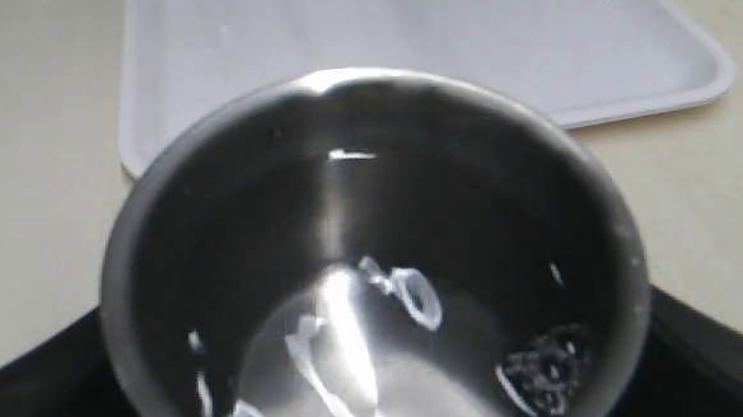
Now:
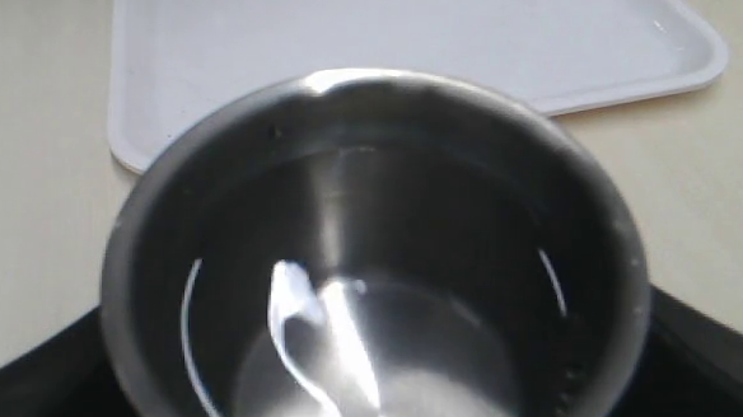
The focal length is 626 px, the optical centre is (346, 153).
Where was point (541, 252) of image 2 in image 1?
moved
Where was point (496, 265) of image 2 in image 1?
moved
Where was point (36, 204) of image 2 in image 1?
[46, 214]
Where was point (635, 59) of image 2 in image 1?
[641, 73]
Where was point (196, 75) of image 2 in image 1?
[205, 87]
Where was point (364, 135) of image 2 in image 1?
moved
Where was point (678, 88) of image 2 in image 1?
[685, 103]
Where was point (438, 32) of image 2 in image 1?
[445, 46]
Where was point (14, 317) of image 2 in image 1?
[23, 326]
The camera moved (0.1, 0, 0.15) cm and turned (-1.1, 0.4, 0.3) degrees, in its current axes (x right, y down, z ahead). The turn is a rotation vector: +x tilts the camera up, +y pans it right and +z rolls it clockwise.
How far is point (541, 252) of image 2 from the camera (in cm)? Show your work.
In image 1: it moved, so can't triangulate
Estimated depth ≈ 10.3 cm
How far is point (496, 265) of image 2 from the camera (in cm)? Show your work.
In image 1: it moved, so can't triangulate
Estimated depth ≈ 11.1 cm
